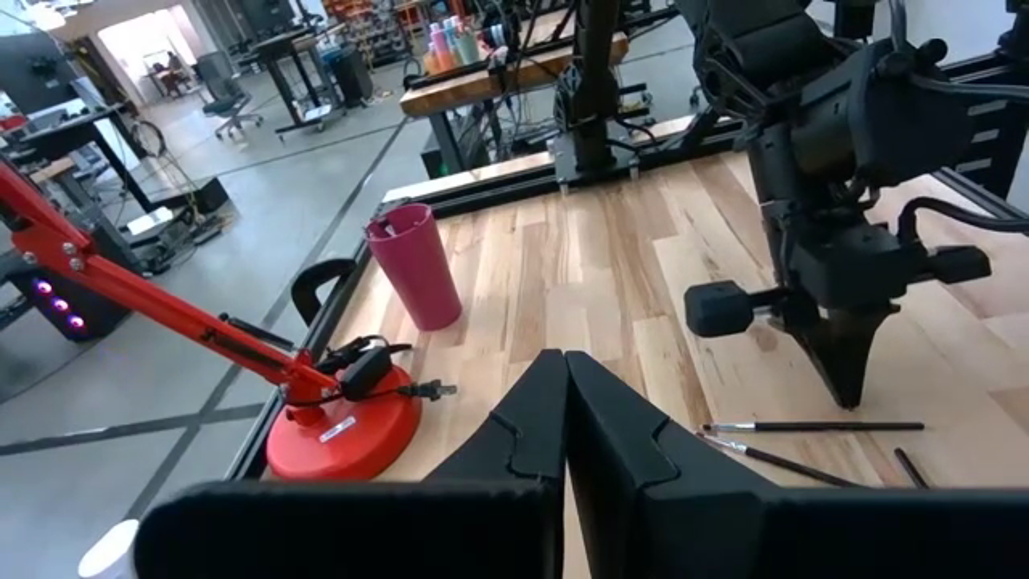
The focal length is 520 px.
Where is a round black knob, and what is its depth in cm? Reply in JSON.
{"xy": [717, 306], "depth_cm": 38.3}
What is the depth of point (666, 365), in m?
0.46
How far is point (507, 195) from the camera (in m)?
0.83
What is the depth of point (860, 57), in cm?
29.1
